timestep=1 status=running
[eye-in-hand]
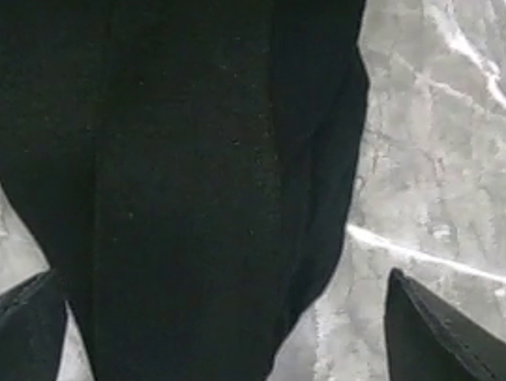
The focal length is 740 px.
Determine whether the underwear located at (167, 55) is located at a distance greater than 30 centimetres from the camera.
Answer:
nope
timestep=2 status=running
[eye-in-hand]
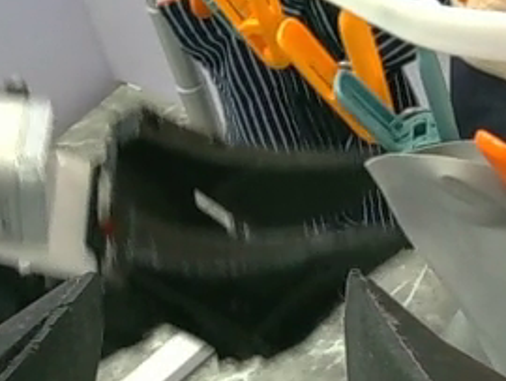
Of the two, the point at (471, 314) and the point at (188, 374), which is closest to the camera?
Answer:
the point at (471, 314)
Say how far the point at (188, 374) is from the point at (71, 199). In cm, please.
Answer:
42.9 centimetres
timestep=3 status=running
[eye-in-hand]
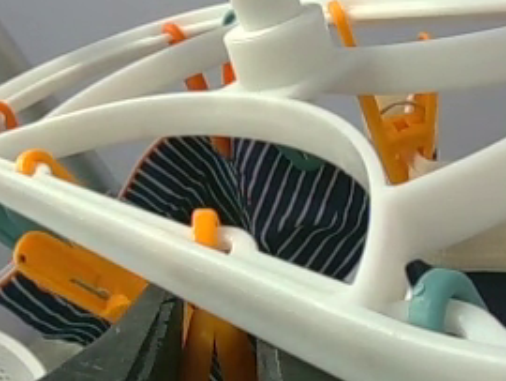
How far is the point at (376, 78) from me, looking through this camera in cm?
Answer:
17.0 centimetres
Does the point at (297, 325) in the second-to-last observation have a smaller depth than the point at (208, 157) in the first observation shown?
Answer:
nope
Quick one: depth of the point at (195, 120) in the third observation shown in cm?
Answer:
18.2 centimetres
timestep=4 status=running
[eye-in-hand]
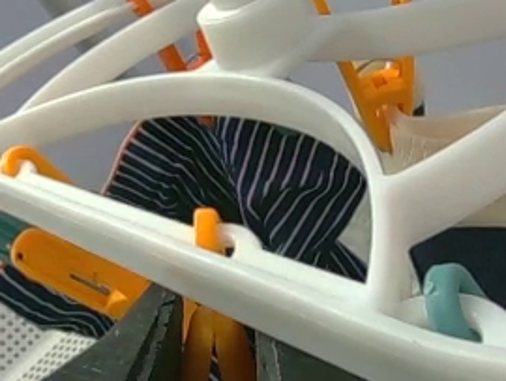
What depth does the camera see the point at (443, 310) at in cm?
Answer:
10.4 centimetres
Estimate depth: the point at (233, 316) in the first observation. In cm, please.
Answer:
18.3 centimetres
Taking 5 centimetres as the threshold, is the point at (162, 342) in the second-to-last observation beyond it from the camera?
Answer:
yep
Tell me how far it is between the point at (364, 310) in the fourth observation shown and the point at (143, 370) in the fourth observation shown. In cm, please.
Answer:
3.1 centimetres
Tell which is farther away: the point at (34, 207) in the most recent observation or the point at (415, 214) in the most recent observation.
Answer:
the point at (34, 207) in the most recent observation
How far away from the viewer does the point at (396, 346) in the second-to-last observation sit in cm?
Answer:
9.1 centimetres
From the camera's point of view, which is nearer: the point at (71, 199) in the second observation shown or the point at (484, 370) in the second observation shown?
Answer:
the point at (484, 370) in the second observation shown
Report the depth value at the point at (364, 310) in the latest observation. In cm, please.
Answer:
10.3 centimetres
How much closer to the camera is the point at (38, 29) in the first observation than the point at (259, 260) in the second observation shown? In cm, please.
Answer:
9.9 centimetres
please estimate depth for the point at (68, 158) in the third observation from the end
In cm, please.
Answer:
29.0 centimetres
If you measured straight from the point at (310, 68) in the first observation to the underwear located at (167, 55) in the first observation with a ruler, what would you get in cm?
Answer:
3.6 centimetres
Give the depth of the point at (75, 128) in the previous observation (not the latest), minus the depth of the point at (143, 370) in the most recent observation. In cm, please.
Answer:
10.4 centimetres
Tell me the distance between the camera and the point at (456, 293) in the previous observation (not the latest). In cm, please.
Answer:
10.6 centimetres
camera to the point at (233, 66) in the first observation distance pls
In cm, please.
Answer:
17.7 centimetres
